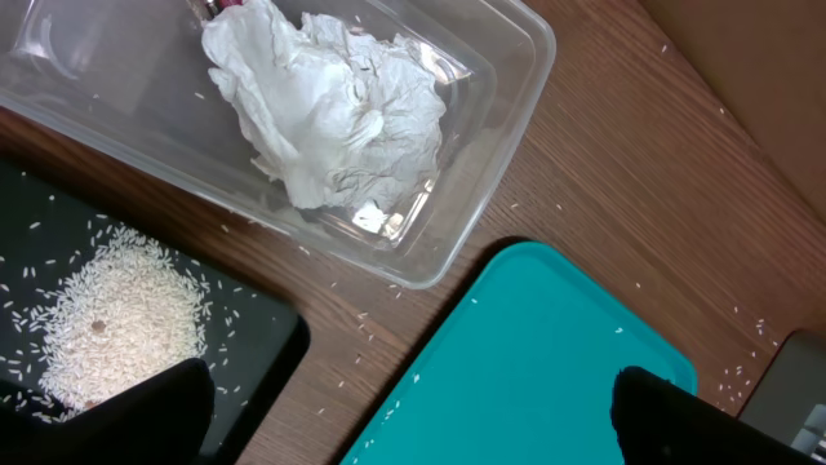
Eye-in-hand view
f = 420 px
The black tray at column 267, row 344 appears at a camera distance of 346 mm.
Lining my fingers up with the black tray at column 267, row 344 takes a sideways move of 121 mm to the left.
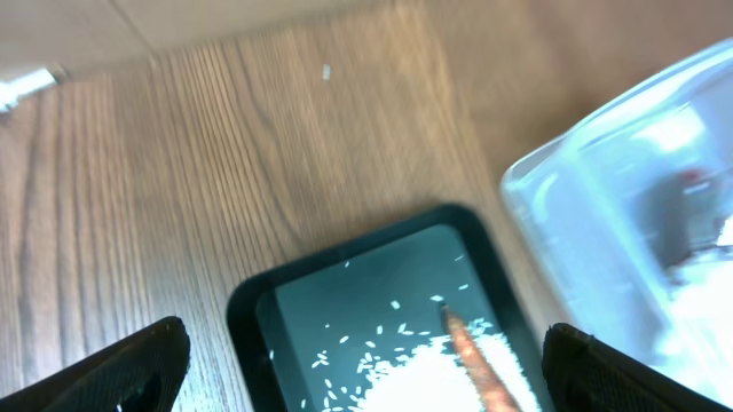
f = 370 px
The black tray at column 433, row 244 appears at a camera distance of 292 mm.
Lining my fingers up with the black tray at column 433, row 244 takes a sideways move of 52 mm to the right.
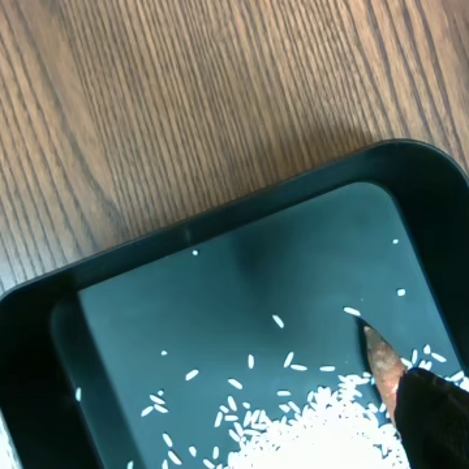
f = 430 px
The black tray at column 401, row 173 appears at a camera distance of 168 mm.
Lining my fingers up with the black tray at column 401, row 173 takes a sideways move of 82 mm to the right.
